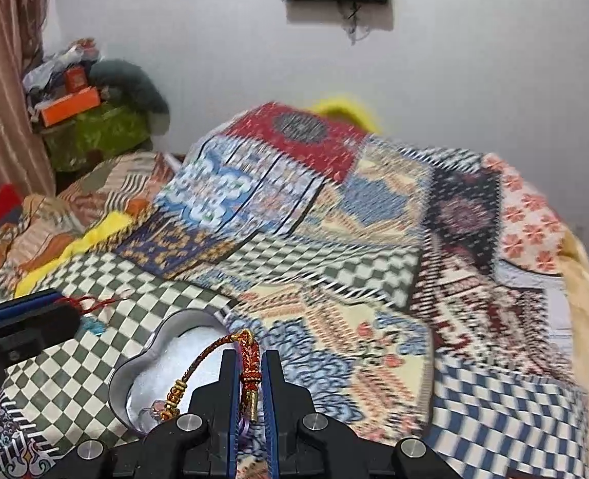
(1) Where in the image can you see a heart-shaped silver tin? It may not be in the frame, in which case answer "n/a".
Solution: column 173, row 354
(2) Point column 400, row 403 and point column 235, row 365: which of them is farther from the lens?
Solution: It would be point column 400, row 403.
